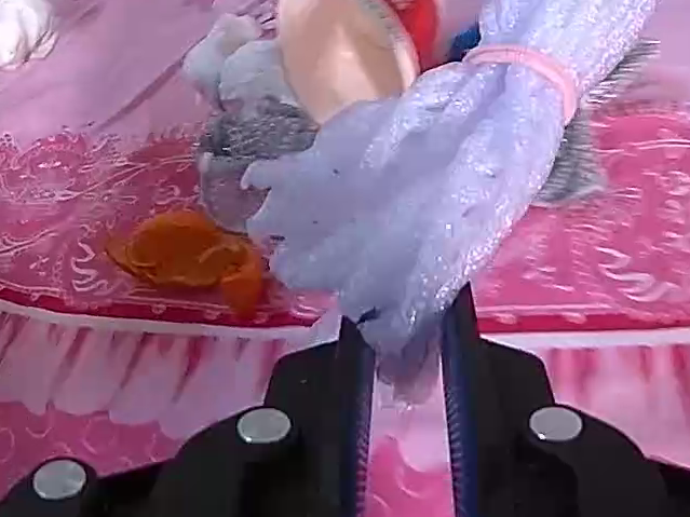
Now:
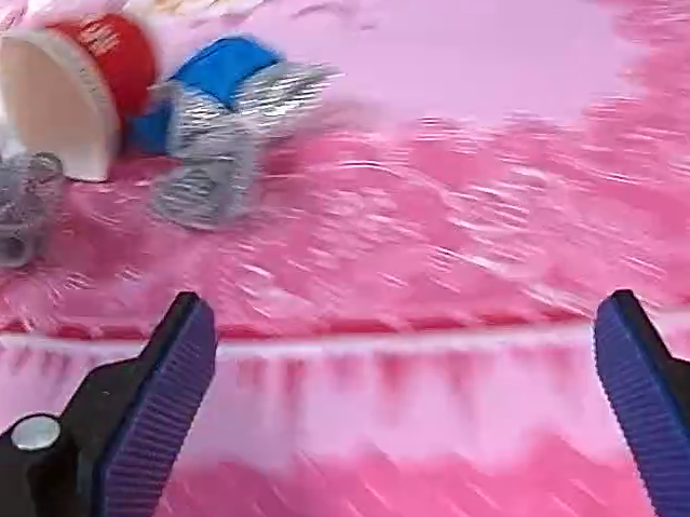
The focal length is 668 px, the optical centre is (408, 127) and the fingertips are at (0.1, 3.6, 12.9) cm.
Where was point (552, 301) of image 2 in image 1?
out of view
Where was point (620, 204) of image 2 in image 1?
out of view
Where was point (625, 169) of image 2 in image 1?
out of view
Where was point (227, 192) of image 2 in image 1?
[572, 168]
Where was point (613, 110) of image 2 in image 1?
out of view
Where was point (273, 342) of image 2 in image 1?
[650, 328]
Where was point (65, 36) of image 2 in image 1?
out of view
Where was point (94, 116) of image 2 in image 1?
[407, 77]
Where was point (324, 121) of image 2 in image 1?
[633, 96]
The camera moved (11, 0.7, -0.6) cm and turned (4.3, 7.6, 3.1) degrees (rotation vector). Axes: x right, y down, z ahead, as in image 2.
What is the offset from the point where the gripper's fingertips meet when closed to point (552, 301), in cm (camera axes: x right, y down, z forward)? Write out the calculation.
In image 1: out of view, so can't triangulate
Depth by eye ~ 22.9 cm
Right of the camera ~ 5.1 cm
Down from the camera ~ 6.2 cm
Offset = (right, down, depth) - fingertips = (5.1, 6.2, 22.9) - (0.1, 3.6, 12.9) = (5.0, 2.6, 10.0) cm
Between the fingers? no
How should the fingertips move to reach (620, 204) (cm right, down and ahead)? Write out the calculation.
In image 1: out of view, so can't triangulate
Depth by eye ~ 26.5 cm
Right of the camera ~ 8.8 cm
Down from the camera ~ 3.2 cm
Offset = (right, down, depth) - fingertips = (8.8, 3.2, 26.5) - (0.1, 3.6, 12.9) = (8.7, -0.4, 13.6) cm
Between the fingers? no
